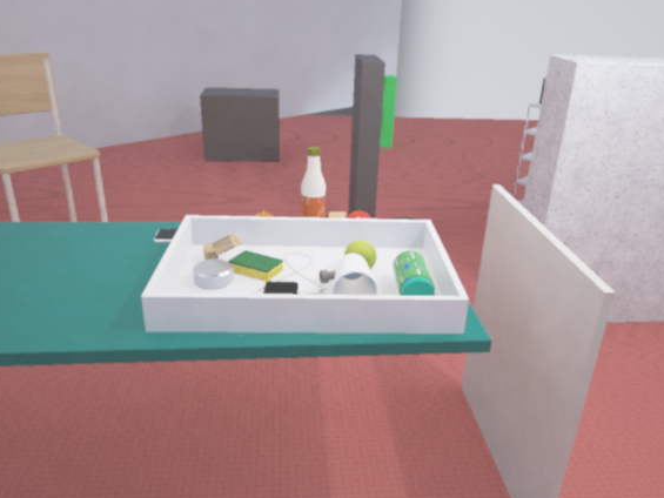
Compare the depth of the spot at x=577, y=160 and the sponge near x=256, y=266. Which is farther?
1) the sponge near x=256, y=266 2) the spot at x=577, y=160
2
Find the real distance, not the image one, between the can near x=213, y=274 and the spot at x=458, y=332.
1) 0.52 m 2) 0.24 m
1
does the spot at x=234, y=284 sit further than 0.5 m away from the lens
1) No 2) Yes
2
